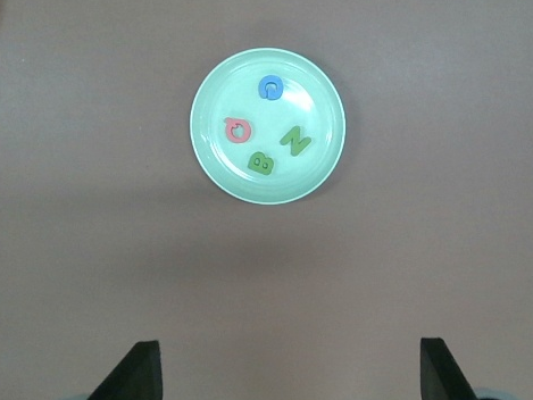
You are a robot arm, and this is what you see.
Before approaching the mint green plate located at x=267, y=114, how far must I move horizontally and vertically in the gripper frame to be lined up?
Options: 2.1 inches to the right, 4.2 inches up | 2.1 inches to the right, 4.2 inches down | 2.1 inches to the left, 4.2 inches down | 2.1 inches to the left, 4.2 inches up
2.1 inches to the left, 4.2 inches up
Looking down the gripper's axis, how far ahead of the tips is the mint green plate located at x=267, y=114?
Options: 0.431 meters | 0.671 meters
0.431 meters
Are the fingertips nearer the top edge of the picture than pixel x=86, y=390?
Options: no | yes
yes
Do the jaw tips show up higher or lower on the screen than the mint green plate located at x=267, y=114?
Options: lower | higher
lower
